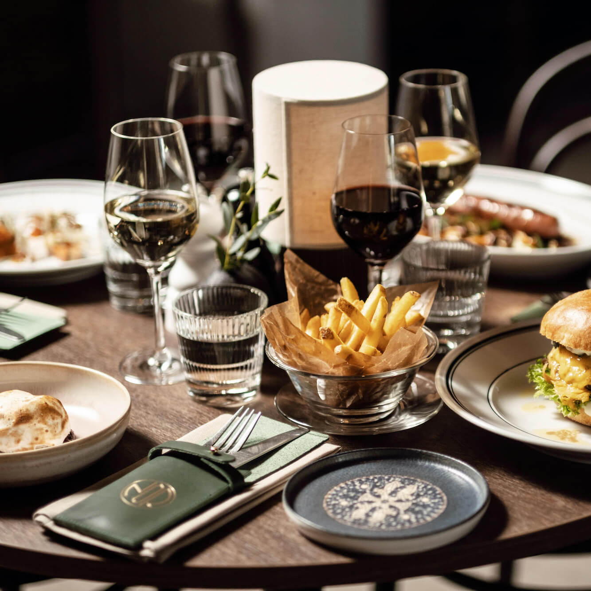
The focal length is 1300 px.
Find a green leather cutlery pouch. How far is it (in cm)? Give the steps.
Location: (154, 495)
Endpoints: (60, 525), (248, 471)
Size in pixels = √((248 - 60)² + (525 - 471)²) = 196 px
True size ≈ 13.2 cm
Distance from the camera = focal length × true size / size in pixels = 1300 × 13.2 / 196 = 87.6 cm
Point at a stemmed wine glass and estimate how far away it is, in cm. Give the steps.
Location: (152, 219)
Endpoints: (149, 117), (154, 382)
Size in pixels = √((154 - 149)² + (382 - 117)²) = 265 px
True size ≈ 21.7 cm
Distance from the camera = focal length × true size / size in pixels = 1300 × 21.7 / 265 = 106.5 cm
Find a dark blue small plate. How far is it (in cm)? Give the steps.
Location: (386, 501)
Endpoints: (283, 501), (489, 499)
Size in pixels = √((489 - 283)² + (501 - 499)²) = 206 px
True size ≈ 13.9 cm
Distance from the camera = focal length × true size / size in pixels = 1300 × 13.9 / 206 = 87.7 cm
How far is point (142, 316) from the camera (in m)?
1.258
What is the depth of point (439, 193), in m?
1.240
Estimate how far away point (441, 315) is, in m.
1.163
